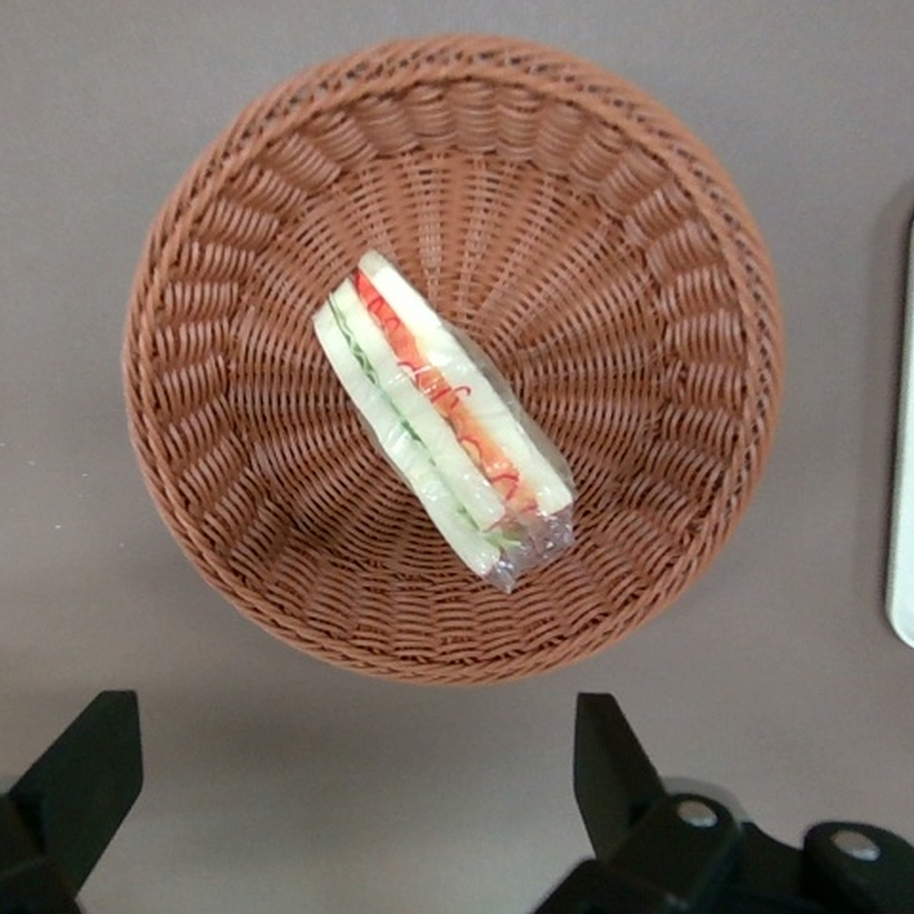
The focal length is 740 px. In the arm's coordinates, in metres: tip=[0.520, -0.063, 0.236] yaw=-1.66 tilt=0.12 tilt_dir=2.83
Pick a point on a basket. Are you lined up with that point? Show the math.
Basket: pixel (534, 191)
Going straight down, the gripper lands at: (403, 440)
Offset right in the image ~ 0.063 m
Offset up in the image ~ 0.123 m
Image right, in the arm's axes = (cos(yaw), sin(yaw)) = (cos(-1.66), sin(-1.66)) = (-0.089, -0.996)
Image up, in the arm's axes = (-sin(yaw), cos(yaw)) = (0.996, -0.089)
Move = offset right * image right + offset up * image up = 0.063 * (-0.089, -0.996) + 0.123 * (0.996, -0.089) = (0.117, -0.074) m
Target = tip + move = (0.520, -0.063) + (0.117, -0.074) = (0.637, -0.137) m
Distance to move = sqrt(0.117**2 + (-0.074)**2) = 0.138 m
Lined up (within 0.02 m)? 0.138 >= 0.02, so no
